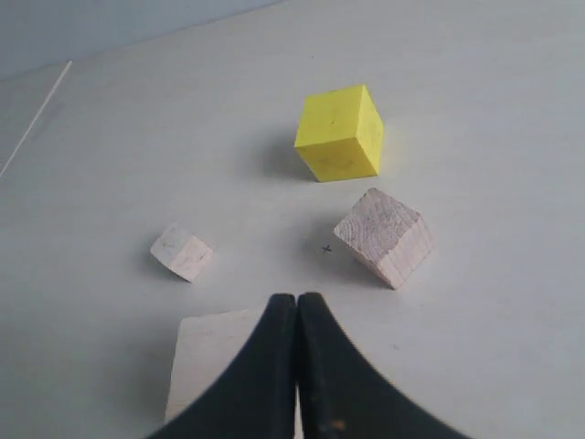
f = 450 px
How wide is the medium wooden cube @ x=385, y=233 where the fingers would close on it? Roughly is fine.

68 mm

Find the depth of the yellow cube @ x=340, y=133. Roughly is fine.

385 mm

